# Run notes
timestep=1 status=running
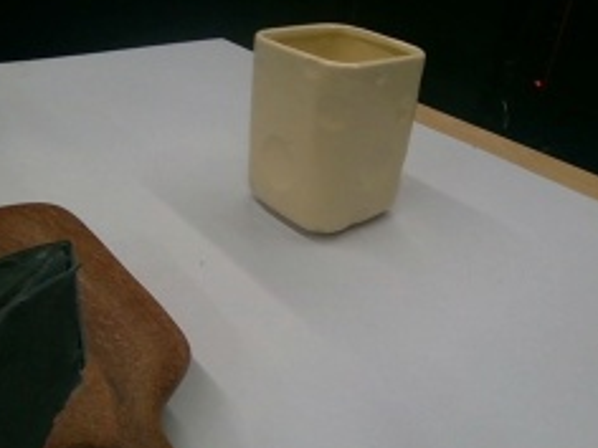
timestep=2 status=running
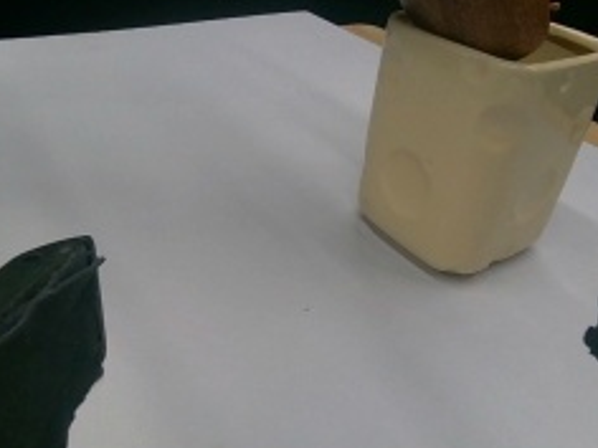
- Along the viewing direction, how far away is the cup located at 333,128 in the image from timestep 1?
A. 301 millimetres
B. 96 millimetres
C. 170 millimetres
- A
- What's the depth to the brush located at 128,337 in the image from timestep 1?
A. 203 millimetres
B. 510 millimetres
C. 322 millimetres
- A
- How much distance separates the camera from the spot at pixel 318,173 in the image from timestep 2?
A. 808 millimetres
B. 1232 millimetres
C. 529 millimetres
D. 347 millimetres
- D
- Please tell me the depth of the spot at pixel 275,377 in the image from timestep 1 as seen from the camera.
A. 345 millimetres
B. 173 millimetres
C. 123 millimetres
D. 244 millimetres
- D
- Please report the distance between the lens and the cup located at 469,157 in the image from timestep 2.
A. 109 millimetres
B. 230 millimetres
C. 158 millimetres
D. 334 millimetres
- B
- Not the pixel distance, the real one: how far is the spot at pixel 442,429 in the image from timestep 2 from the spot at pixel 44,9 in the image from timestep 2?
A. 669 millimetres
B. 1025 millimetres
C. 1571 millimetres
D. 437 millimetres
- A
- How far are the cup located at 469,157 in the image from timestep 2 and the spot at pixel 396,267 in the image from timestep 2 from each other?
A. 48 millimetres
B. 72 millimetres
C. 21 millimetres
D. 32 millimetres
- B
